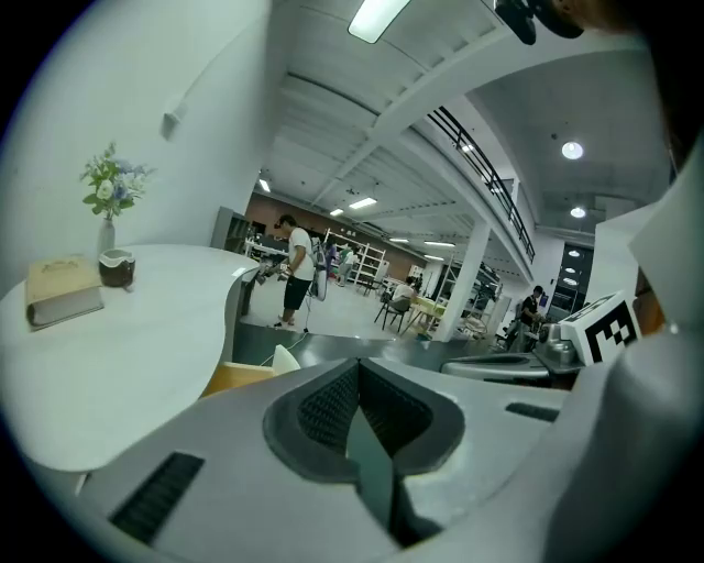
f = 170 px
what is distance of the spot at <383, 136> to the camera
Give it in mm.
1530
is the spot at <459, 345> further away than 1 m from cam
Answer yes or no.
Yes
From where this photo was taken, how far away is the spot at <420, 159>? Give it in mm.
1718
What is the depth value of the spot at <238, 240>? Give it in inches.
69.8
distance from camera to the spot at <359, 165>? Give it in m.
2.723
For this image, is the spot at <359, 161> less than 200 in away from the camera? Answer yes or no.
Yes
